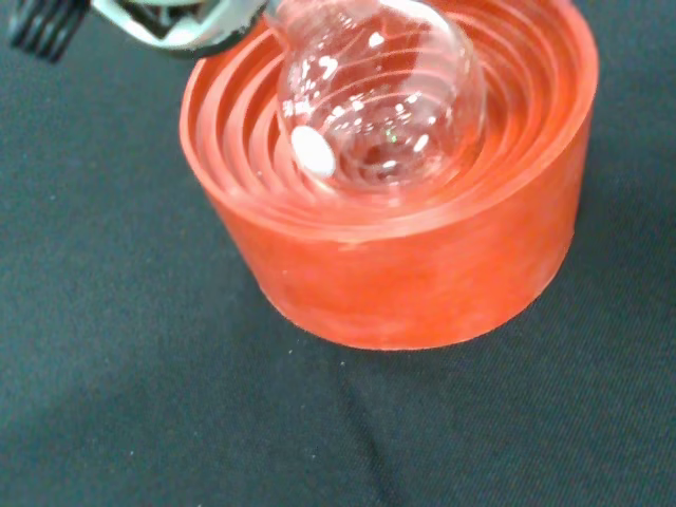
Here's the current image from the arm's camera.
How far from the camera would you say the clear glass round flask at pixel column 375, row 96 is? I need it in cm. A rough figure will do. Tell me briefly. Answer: Approximately 14 centimetres.
